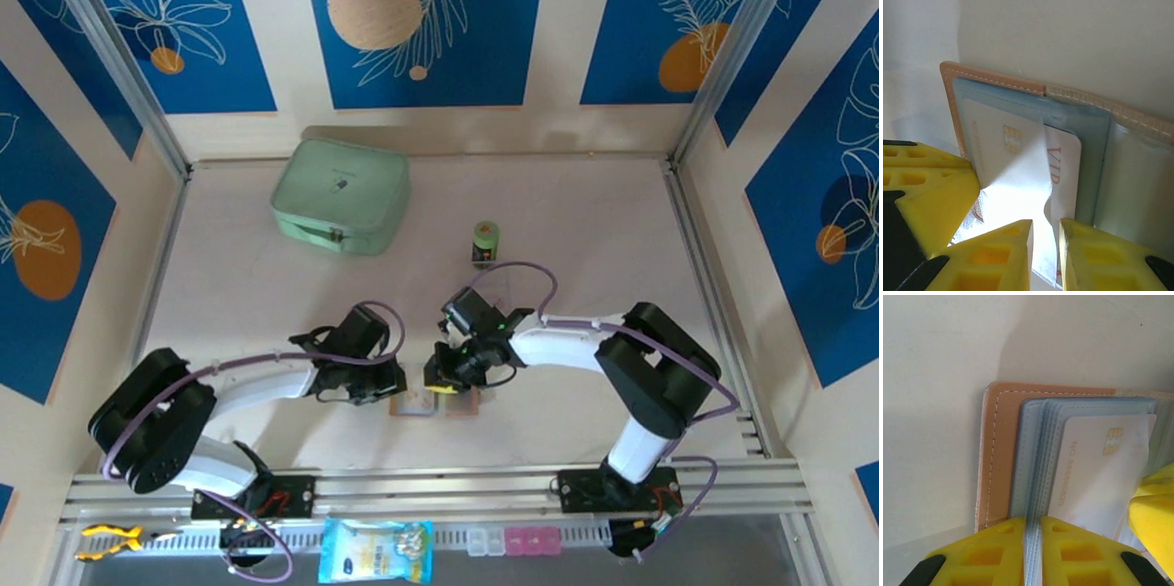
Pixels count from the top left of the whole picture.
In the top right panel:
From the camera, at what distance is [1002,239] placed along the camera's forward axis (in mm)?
73

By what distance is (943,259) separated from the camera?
0.208ft

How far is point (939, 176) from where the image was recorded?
10.9cm

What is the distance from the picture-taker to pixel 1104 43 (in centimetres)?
6.4

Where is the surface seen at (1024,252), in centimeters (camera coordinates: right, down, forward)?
(-0.1, 3.0, 6.6)

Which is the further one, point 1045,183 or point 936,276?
point 1045,183

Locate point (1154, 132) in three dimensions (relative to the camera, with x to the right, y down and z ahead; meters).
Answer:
(0.035, -0.003, 0.063)

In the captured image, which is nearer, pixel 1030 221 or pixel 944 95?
pixel 1030 221

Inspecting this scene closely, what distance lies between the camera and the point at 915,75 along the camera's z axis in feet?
0.49

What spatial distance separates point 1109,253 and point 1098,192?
0.02 m

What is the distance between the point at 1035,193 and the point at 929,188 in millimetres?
43

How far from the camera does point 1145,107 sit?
0.06 meters

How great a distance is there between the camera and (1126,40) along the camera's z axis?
60mm

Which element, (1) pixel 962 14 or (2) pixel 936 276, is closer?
(2) pixel 936 276

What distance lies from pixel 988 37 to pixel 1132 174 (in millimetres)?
73

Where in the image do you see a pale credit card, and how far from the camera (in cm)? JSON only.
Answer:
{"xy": [1002, 173], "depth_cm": 10.9}

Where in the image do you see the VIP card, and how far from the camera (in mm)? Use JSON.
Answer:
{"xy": [1063, 173], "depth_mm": 84}

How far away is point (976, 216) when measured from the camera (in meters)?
0.16

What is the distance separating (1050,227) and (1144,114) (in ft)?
0.20
